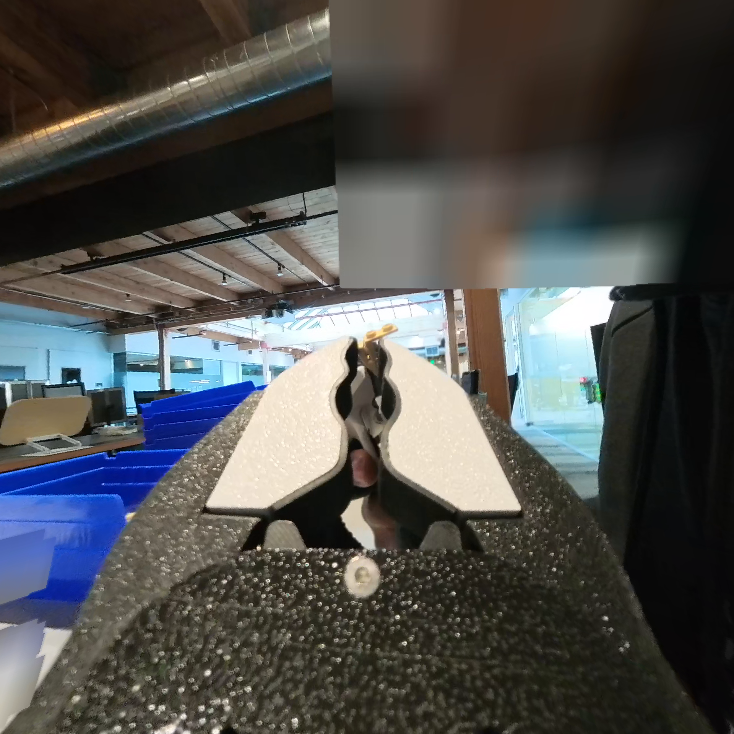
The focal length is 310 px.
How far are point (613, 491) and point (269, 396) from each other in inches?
10.98

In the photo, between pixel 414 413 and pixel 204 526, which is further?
pixel 414 413

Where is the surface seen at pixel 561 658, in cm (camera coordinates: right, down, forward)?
(2.6, 3.9, 4.1)

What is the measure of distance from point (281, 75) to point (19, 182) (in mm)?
2243

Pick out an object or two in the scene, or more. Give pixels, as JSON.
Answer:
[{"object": "small gold lego plate", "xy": [380, 333]}]

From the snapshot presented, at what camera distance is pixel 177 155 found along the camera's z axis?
2398mm

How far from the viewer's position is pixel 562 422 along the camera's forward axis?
14.347 feet

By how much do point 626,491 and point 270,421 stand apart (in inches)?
10.70

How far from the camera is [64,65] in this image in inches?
79.17

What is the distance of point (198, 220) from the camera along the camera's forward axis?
4174 millimetres

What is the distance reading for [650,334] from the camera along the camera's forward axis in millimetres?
232

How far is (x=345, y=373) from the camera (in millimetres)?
103

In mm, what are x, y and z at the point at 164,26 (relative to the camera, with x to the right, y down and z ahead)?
(-1341, -2259, 2043)

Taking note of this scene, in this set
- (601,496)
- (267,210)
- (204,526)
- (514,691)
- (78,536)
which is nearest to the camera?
(514,691)

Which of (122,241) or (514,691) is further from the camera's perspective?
(122,241)

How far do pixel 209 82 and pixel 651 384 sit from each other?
94.08 inches

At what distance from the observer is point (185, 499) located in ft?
0.211

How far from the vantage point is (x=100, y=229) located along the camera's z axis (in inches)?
103.33
